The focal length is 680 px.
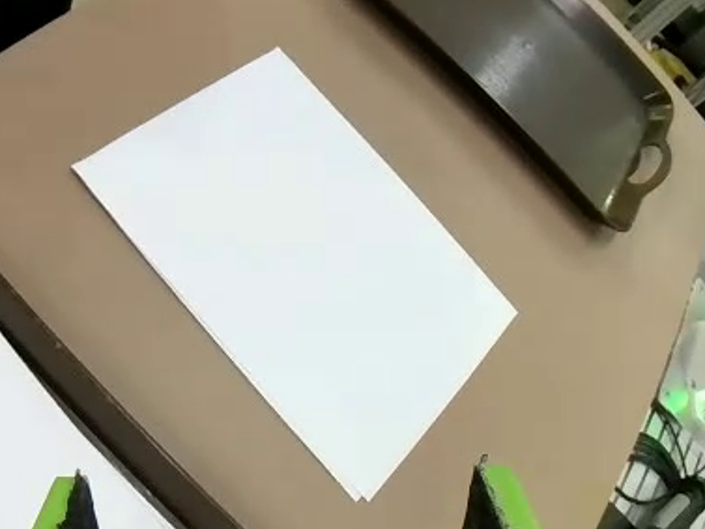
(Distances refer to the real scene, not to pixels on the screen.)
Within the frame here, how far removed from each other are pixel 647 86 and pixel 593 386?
41.3 cm

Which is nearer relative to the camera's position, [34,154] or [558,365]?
[34,154]

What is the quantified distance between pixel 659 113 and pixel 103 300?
672 mm

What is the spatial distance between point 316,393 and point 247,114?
216 millimetres

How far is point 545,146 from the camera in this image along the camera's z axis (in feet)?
1.988

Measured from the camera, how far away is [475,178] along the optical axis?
591mm

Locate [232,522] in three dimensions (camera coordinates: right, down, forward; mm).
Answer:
(-66, 148, 363)

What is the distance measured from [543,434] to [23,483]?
0.391 metres

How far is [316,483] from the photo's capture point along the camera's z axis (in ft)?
1.393

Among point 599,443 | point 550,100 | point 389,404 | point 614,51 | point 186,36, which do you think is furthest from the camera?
point 614,51

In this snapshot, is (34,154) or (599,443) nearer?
(34,154)

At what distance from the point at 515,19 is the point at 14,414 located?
0.639 meters

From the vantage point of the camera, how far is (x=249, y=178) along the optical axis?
1.586 feet

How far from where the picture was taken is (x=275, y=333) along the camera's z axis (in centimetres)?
44.9

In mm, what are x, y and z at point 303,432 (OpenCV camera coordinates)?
(-31, 110, 433)

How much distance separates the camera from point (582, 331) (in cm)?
58.7

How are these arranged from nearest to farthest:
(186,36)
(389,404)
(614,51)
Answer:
1. (389,404)
2. (186,36)
3. (614,51)

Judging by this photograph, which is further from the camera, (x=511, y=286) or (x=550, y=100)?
(x=550, y=100)

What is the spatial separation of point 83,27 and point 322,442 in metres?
0.354

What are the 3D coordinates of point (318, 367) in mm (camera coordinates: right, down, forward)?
(-22, 70, 455)

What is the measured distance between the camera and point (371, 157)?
0.544 metres

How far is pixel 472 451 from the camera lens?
1.603 ft

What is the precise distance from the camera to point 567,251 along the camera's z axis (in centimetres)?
61.5
